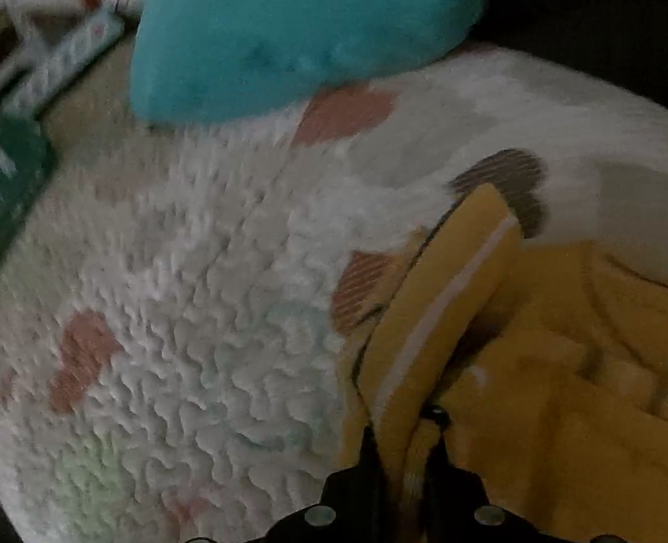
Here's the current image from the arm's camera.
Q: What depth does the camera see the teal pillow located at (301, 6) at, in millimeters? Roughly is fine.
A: Roughly 283 millimetres.
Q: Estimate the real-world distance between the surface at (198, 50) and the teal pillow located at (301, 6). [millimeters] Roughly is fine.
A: Roughly 103 millimetres.
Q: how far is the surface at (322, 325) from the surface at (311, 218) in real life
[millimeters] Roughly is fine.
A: Roughly 84 millimetres.
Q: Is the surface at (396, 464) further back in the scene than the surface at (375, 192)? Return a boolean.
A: False
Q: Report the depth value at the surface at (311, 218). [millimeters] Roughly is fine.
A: Roughly 286 millimetres.
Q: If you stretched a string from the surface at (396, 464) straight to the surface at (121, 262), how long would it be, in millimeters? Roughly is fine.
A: Roughly 311 millimetres.
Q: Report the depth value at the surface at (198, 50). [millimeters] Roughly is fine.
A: Roughly 316 millimetres.
